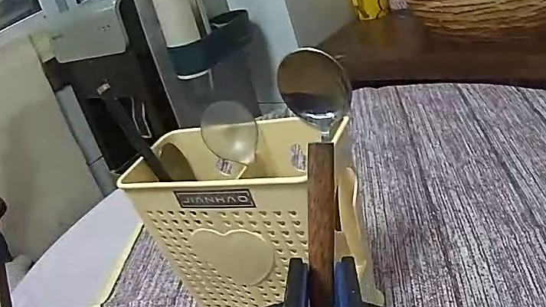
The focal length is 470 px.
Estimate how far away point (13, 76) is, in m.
0.908
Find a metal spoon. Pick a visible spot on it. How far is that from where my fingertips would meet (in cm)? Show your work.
Where the fingertips would meet: at (324, 282), depth ≈ 12.9 cm
Metal spoon: at (312, 81), depth ≈ 26.4 cm
Forward = object depth - fingertip depth = 26.4 - 12.9 = 13.5 cm
Right of the fingertips ≈ -0.6 cm
Down from the fingertips ≈ -7.7 cm
Total distance = sqrt(forward^2 + right^2 + down^2) = sqrt(13.5^2 + (-0.6)^2 + (-7.7)^2) = 15.6 cm
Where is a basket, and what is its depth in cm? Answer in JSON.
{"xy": [231, 237], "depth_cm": 27.4}
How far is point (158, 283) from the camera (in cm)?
43.1
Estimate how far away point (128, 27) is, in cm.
80.3
